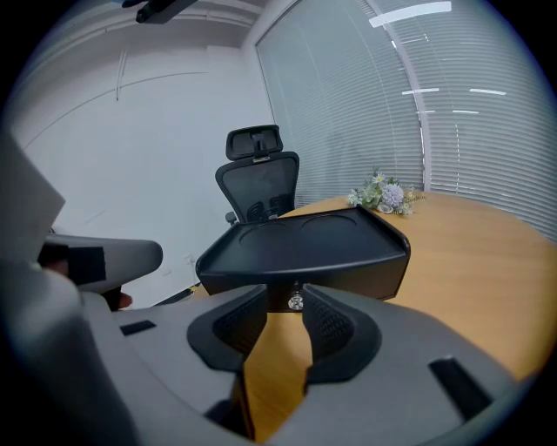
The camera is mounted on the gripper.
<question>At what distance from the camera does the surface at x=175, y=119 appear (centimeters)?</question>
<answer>76.9 centimeters.</answer>
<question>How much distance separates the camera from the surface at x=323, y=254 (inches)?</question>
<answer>5.0 inches.</answer>
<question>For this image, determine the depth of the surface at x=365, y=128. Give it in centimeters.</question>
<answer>57.6 centimeters.</answer>
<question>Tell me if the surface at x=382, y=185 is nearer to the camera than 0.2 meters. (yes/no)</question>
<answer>No.</answer>
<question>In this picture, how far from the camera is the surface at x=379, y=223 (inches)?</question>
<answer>5.6 inches.</answer>
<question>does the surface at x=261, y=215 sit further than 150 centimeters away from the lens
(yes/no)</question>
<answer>No.</answer>
